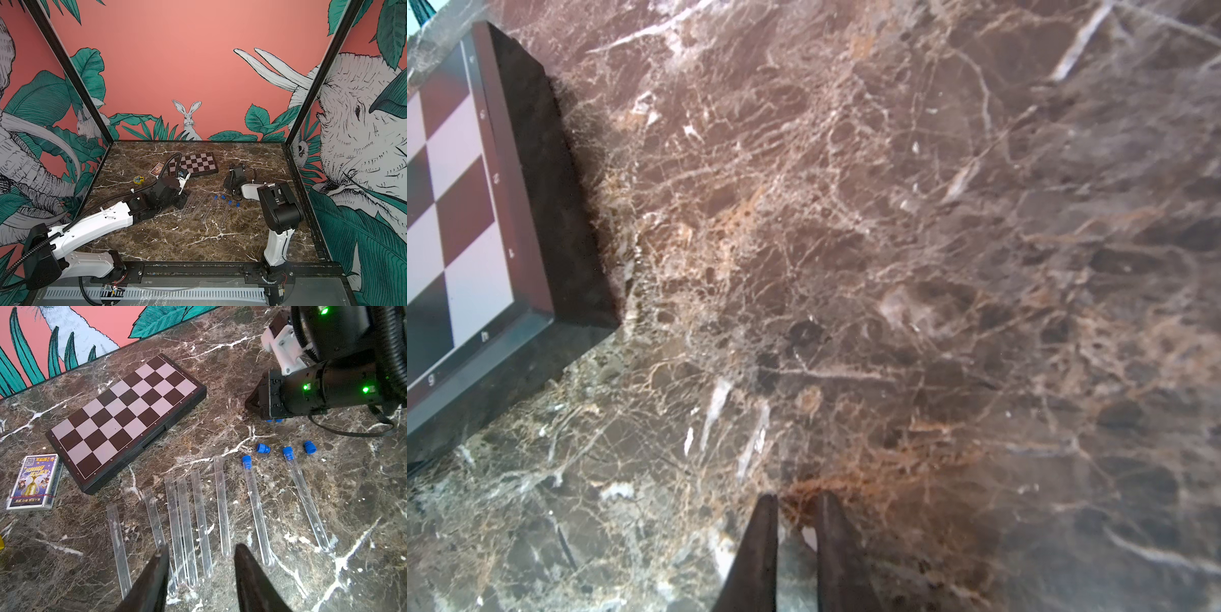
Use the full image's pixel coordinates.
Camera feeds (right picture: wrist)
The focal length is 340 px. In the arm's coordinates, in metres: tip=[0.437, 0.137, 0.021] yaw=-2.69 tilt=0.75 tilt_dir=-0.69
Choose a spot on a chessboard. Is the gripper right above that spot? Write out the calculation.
Chessboard: pixel (410, 253)
Where the gripper would land: (803, 503)
Offset right in the image: about -0.162 m
Offset up in the image: about 0.081 m
Image right, in the arm's axes = (cos(yaw), sin(yaw)) = (cos(-2.69), sin(-2.69)) = (-0.900, -0.436)
Image up, in the arm's axes = (-sin(yaw), cos(yaw)) = (0.436, -0.900)
Move = offset right * image right + offset up * image up = -0.162 * (-0.900, -0.436) + 0.081 * (0.436, -0.900) = (0.181, -0.002) m
New position = tip + move = (0.437, 0.137) + (0.181, -0.002) = (0.618, 0.135) m
Distance to move = sqrt(0.181^2 + (-0.002)^2) = 0.181 m
Lined up (within 0.02 m)? 0.181 >= 0.02, so no
